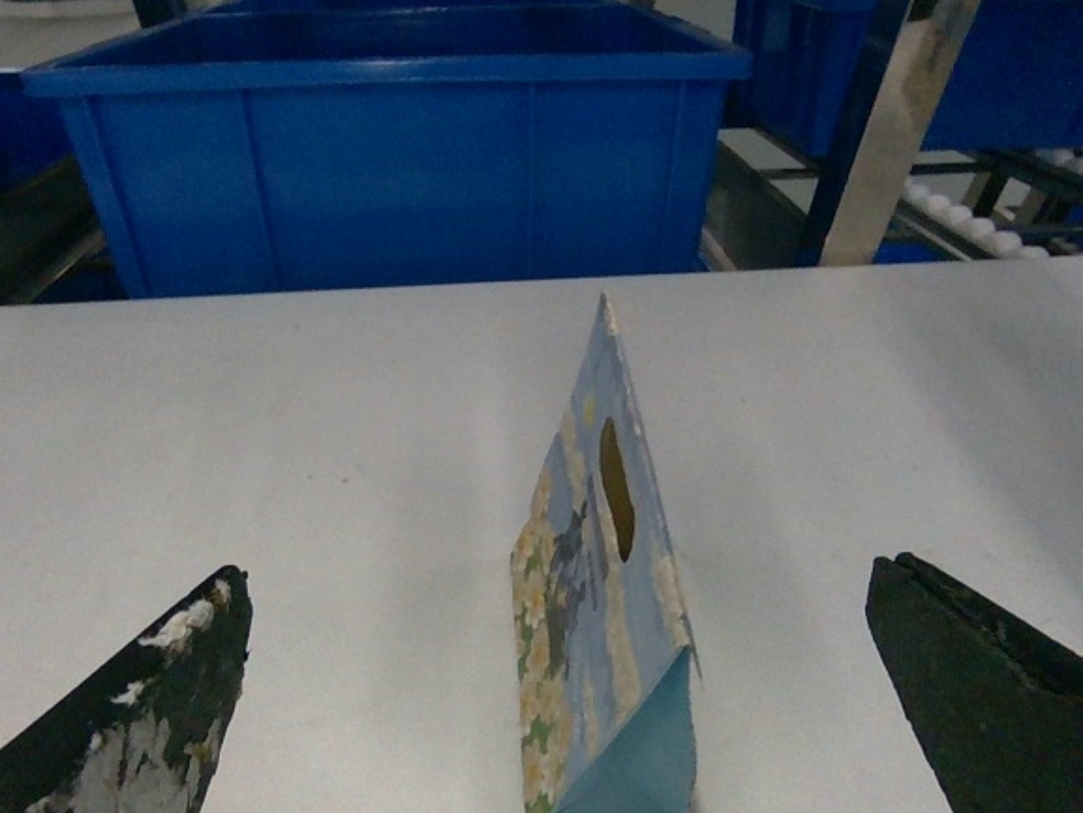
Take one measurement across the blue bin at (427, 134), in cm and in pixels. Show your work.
Actual size ≈ 44.0 cm
Opposite edges: (73, 151), (722, 120)
Size in pixels = sqrt((722 - 73)^2 + (151 - 120)^2) = 650 px
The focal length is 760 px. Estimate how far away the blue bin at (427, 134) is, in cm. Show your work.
Distance = focal length * actual size / size in pixels = 760 * 44.0 / 650 = 51.4 cm
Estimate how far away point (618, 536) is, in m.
0.209
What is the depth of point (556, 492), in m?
0.278
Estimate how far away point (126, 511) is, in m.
0.368
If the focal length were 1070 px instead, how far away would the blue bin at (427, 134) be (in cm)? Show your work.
Distance = focal length * actual size / size in pixels = 1070 * 44.0 / 650 = 72.4 cm
